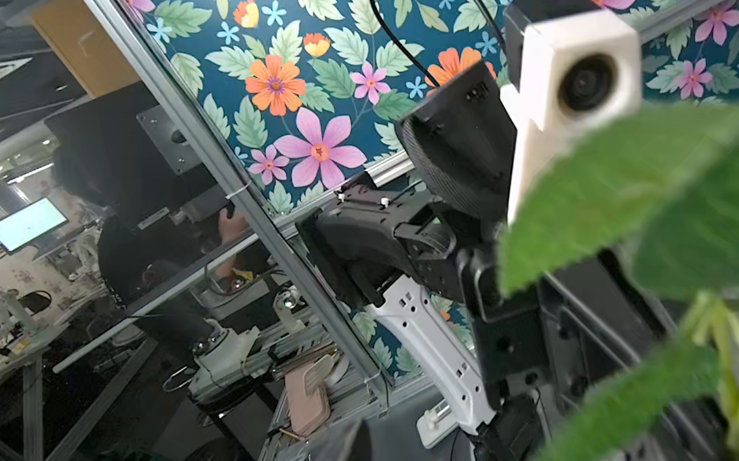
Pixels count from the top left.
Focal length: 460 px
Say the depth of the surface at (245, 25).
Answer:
roughly 0.752 meters
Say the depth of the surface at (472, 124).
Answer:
roughly 0.230 meters
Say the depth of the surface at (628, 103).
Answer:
roughly 0.133 meters
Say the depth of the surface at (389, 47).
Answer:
roughly 0.729 meters
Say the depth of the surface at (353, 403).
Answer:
roughly 1.015 meters
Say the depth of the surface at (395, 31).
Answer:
roughly 0.720 meters
